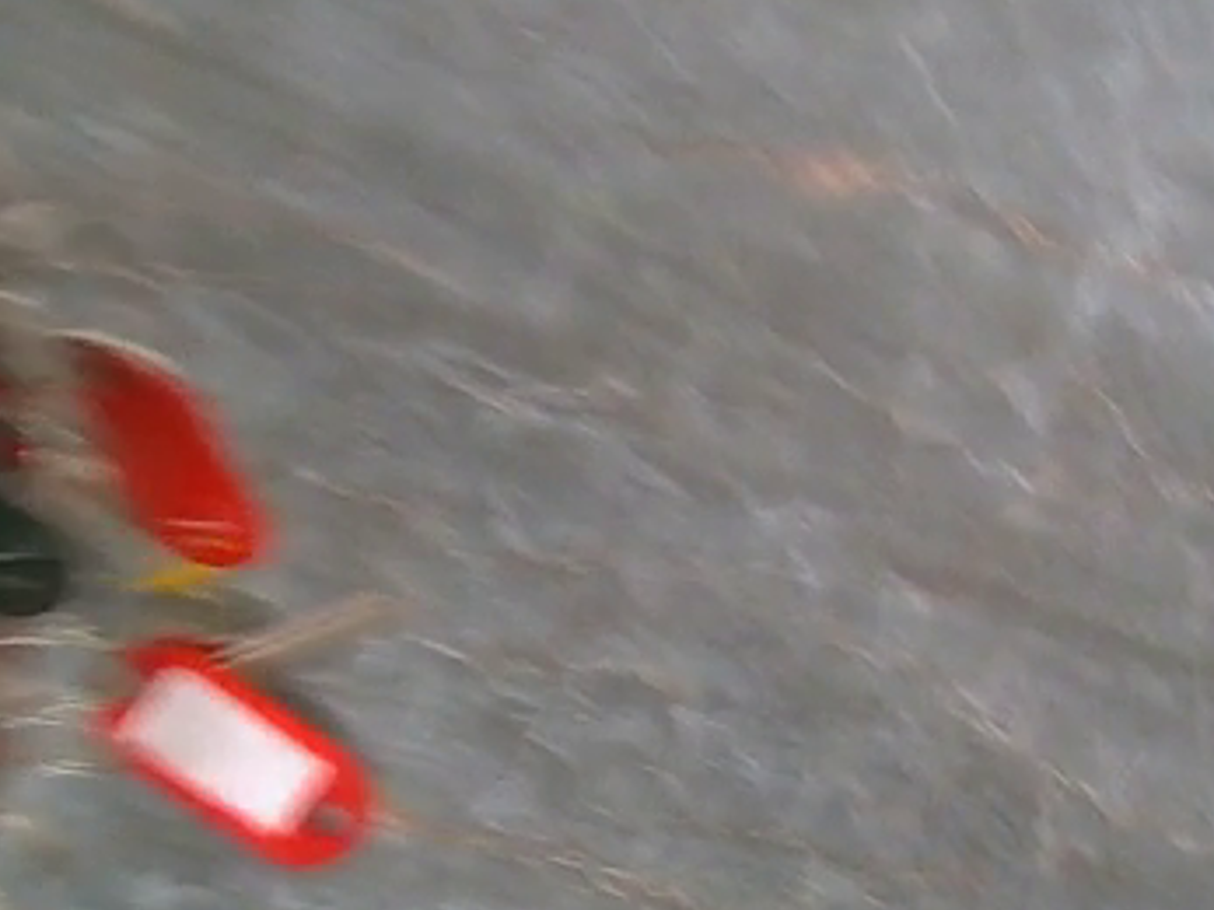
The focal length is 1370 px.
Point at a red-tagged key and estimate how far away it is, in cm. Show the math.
Pixel: (197, 729)
Endpoints: (136, 684), (363, 836)
Apparent span = √((363 - 136)² + (836 - 684)²) = 273 px
True span ≈ 4.7 cm
Distance from the camera = focal length × true span / apparent span = 1370 × 4.7 / 273 = 23.6 cm
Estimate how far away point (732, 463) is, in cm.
27.1
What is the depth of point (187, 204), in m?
0.282
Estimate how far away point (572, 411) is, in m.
0.272
